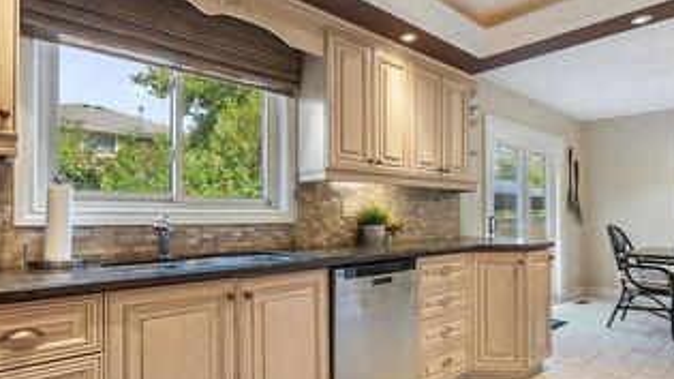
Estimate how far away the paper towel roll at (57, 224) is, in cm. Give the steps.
Opposite edges: (60, 176), (58, 263)
Actual span ≈ 33.8 cm
Span in the image = √((60 − 58)² + (263 − 176)²) = 87 px
Focal length ≈ 440 px
Depth = focal length × actual span ÷ span in the image = 440 × 33.8 ÷ 87 = 170.9 cm
